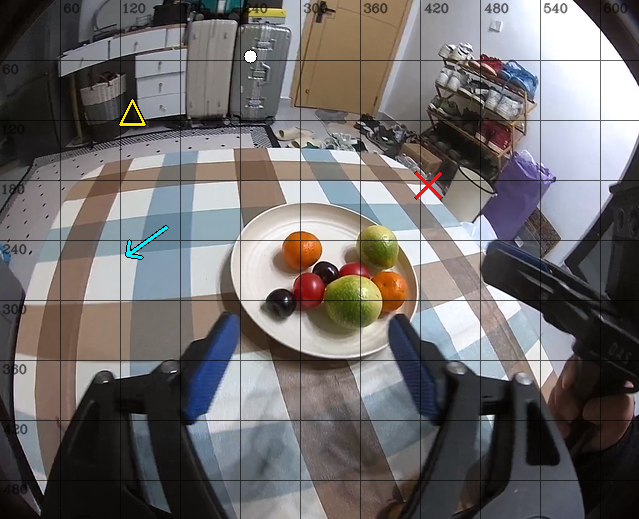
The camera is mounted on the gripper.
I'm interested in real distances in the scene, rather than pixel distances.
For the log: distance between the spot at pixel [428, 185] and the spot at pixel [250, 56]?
139.9cm
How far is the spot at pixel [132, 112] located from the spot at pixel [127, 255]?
177.3cm
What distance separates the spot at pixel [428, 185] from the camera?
145.7cm
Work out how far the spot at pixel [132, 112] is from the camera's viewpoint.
118.1cm
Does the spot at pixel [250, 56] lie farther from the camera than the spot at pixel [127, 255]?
Yes
